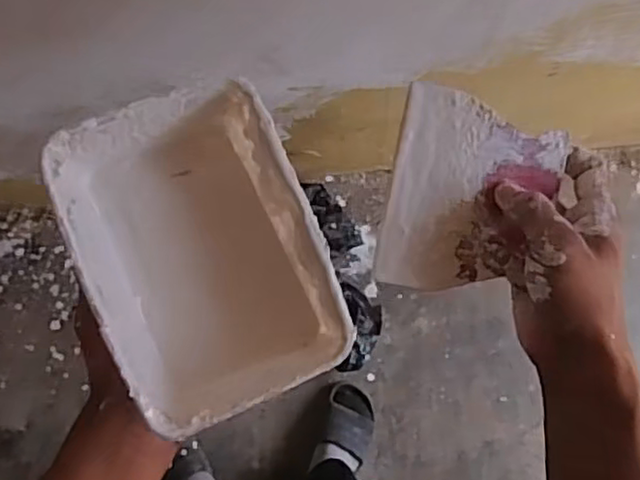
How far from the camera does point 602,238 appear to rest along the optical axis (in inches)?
14.76

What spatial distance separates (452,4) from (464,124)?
35.9 cm

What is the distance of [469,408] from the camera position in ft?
4.23

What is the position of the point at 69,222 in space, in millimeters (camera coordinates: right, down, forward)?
(-131, -9, 344)

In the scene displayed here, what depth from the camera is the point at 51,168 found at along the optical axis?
343 mm

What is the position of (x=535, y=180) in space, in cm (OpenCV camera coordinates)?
(13.7, -3.8, 41.2)

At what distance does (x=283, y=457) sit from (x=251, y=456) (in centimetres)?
6.3

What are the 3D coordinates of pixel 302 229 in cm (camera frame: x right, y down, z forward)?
(-1.0, -0.6, 37.0)

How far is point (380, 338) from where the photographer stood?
130.9cm

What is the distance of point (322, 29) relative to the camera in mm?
747

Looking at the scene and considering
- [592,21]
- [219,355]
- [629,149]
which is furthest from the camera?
[629,149]

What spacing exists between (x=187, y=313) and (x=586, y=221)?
9.85 inches

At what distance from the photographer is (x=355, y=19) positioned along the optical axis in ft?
2.41

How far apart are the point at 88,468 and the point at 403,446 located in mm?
1016

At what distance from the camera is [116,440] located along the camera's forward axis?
0.37m

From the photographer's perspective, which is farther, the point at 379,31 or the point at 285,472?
the point at 285,472

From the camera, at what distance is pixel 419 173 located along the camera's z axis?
400 millimetres

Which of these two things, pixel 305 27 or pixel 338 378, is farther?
pixel 338 378

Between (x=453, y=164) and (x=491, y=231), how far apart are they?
0.05 m

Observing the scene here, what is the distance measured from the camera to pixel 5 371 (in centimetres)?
127.5

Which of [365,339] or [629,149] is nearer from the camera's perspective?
[365,339]

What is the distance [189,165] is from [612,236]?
257mm

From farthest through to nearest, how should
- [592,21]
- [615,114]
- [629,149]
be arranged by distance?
1. [629,149]
2. [615,114]
3. [592,21]
